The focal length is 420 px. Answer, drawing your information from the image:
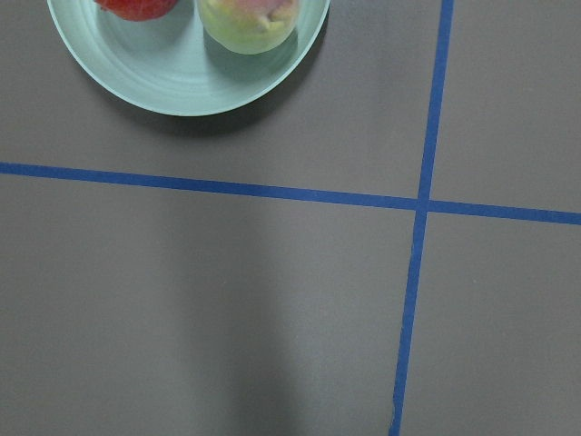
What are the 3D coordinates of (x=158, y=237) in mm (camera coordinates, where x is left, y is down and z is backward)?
(119, 19, -377)

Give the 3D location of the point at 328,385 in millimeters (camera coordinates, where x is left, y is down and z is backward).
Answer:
(-35, 156, -387)

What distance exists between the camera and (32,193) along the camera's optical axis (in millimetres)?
376

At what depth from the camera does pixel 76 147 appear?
0.370 meters

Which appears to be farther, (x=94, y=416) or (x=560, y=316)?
(x=94, y=416)

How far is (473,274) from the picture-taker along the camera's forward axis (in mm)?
371

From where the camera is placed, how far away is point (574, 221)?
36.3cm

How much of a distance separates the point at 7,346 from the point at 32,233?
112 mm

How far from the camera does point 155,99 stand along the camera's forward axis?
0.343 metres

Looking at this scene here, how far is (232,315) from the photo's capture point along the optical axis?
38.3 centimetres

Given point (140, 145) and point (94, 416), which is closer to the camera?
point (140, 145)

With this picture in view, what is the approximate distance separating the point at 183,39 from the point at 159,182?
123mm

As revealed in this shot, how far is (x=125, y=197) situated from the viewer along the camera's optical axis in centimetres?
37.3

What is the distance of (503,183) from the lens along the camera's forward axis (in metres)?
0.361

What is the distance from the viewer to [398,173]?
363mm

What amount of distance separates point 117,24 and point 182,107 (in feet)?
0.304

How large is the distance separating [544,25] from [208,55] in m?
0.280

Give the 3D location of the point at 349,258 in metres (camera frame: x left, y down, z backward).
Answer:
(-0.053, 0.037, -0.373)

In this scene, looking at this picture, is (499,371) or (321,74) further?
(499,371)

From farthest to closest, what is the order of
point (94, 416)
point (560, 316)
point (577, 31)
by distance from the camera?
point (94, 416), point (560, 316), point (577, 31)

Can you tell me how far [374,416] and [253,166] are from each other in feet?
0.838

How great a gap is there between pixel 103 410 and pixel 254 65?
0.346 metres

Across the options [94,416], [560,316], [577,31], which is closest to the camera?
[577,31]
